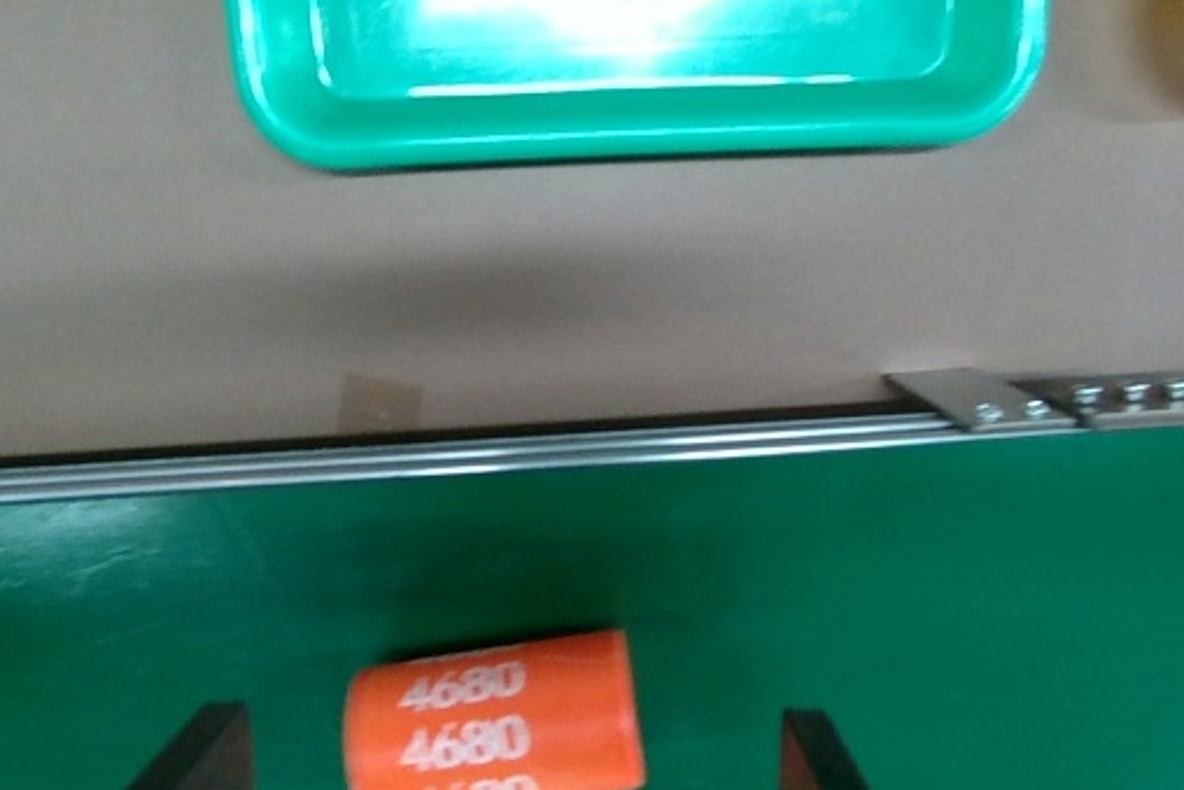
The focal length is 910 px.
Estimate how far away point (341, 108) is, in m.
0.294
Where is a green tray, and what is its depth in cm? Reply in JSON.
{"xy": [642, 22], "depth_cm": 29.7}
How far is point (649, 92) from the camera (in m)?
0.301
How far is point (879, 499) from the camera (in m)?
0.272
